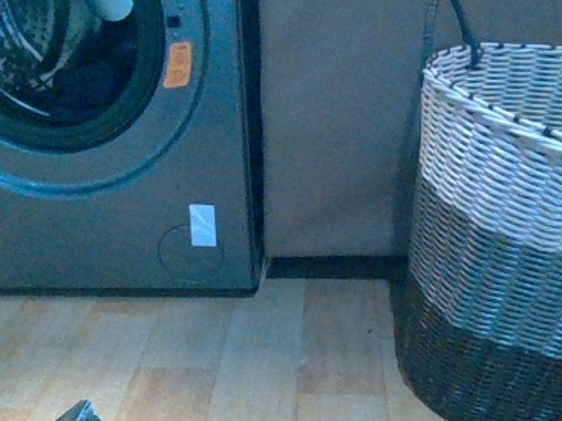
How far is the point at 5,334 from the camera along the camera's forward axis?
1009mm

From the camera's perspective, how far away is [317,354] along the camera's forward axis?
3.140 feet

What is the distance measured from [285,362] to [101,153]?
440 millimetres

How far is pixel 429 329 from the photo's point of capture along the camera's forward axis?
799mm

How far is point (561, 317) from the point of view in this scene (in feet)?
2.229

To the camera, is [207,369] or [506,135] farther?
[207,369]

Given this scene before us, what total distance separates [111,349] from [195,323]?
0.471ft

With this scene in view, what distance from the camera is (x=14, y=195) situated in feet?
3.347

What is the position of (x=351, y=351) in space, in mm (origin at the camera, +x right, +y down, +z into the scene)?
(113, 227, 962)

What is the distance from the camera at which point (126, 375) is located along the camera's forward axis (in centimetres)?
91.0

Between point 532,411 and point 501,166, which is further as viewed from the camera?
point 532,411

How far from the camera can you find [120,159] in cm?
98.5

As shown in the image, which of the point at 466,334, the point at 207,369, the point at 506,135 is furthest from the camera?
the point at 207,369

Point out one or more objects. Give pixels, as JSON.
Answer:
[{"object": "washing machine", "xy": [71, 204]}]

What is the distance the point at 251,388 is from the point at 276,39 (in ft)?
1.692

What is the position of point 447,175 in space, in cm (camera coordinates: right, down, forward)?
(18.6, -3.8, 68.6)

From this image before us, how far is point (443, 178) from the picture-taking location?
2.314 feet

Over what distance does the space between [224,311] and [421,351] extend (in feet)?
1.216
